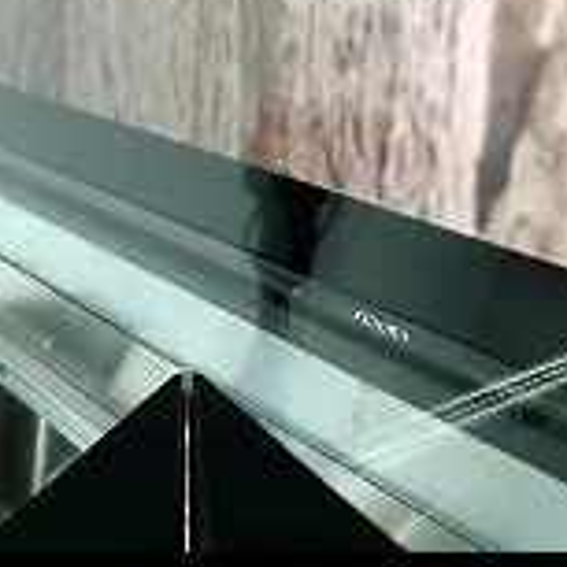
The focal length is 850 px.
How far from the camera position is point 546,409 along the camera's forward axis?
12.85 inches

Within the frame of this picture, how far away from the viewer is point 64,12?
480mm

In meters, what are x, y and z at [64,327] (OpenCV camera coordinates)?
(-0.138, 0.028, 0.526)

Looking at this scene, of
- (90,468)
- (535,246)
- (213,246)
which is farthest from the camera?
(213,246)

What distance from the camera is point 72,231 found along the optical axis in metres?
0.51

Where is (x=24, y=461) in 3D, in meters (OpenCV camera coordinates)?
(-0.176, 0.122, 0.563)

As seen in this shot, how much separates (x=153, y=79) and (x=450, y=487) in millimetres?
248

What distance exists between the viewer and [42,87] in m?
0.51

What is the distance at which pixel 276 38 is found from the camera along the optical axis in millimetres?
379

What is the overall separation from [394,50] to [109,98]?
0.19 meters

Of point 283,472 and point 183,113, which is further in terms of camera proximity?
point 183,113

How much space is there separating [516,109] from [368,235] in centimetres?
8.4

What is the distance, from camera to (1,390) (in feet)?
1.84

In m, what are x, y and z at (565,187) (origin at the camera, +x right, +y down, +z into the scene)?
(0.095, -0.033, 0.305)

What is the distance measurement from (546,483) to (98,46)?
319mm

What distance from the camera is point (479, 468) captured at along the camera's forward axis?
337 mm

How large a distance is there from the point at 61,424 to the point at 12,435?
0.07 m

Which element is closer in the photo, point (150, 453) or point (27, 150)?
point (150, 453)

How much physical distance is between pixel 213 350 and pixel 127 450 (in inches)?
12.02

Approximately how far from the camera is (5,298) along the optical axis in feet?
1.88

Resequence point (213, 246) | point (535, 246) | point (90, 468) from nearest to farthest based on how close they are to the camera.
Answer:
point (90, 468) → point (535, 246) → point (213, 246)

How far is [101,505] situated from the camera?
108 mm

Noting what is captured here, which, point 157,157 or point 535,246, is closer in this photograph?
point 535,246
